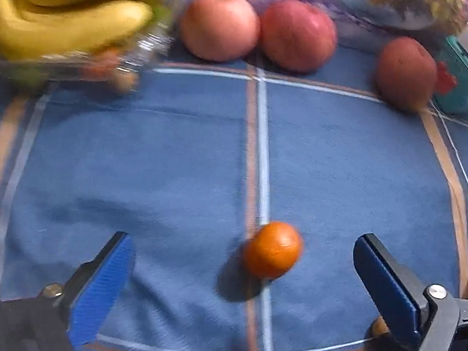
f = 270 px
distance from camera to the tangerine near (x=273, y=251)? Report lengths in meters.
0.141 m
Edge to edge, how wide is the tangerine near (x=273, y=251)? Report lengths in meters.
0.037 m
